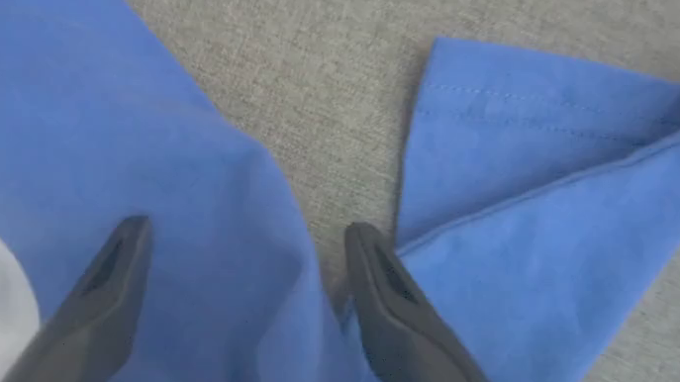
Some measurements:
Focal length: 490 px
**Question:** Pixel (476, 249) is how far from pixel (516, 357) in inches? Just the number.
**Answer:** 1.1

**Question:** distance camera pixel (48, 187)
Give it in inches. Just the number.
**Answer:** 3.8

**Question:** Pixel (420, 323) is how far from the camera in inches? Just the number.
**Answer:** 3.3

**Question:** Which sits further from the lens, pixel (516, 357) or pixel (138, 136)?
**Answer:** pixel (516, 357)

**Question:** Tell me the distance from the viewpoint to pixel (476, 249). Give it in inches. Just the number.
**Answer:** 5.1

